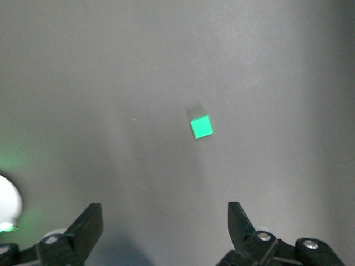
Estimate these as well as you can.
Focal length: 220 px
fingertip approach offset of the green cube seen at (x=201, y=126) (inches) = 11.2
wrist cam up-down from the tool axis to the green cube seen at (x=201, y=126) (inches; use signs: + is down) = -2.2
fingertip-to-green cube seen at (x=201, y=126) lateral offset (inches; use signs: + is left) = -2.2
